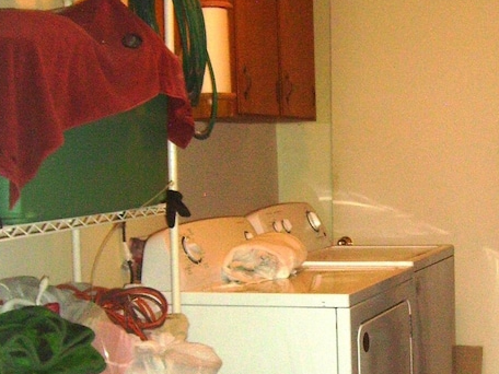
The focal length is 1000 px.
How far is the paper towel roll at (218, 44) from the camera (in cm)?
335.9
